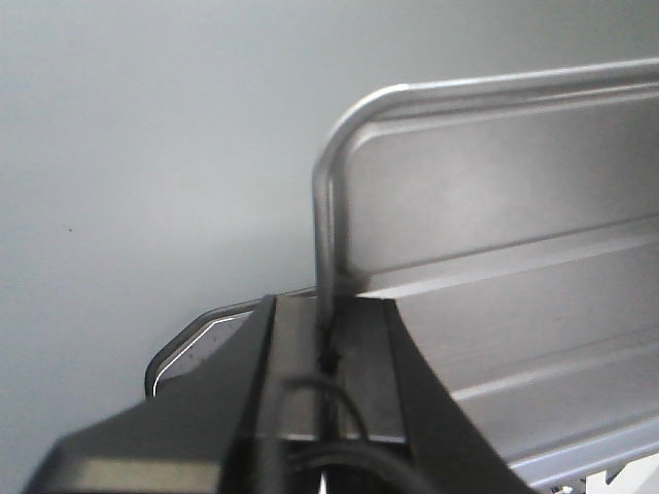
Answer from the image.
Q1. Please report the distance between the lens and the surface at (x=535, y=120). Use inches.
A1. Estimated at 5.6 inches.

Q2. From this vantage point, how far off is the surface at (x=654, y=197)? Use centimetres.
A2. 16.7 centimetres or so.

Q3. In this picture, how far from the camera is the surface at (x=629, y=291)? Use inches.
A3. Around 7.5 inches.

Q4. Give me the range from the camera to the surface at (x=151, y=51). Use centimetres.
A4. I'd estimate 92.4 centimetres.

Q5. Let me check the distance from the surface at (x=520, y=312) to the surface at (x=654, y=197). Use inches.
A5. 2.3 inches or so.

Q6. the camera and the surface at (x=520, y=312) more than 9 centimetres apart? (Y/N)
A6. Y

